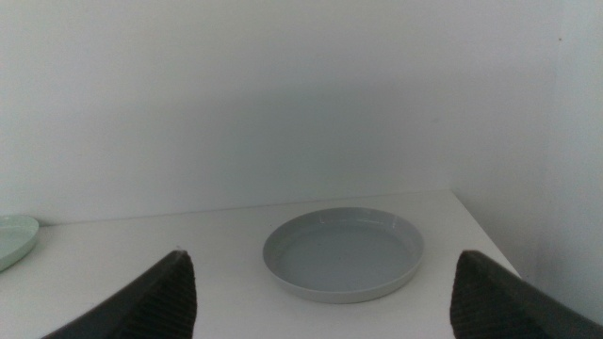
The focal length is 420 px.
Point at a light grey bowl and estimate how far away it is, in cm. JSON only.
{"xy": [344, 251], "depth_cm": 51.1}
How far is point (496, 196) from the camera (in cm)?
65.4
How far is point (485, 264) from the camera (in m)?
0.106
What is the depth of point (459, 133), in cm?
61.9
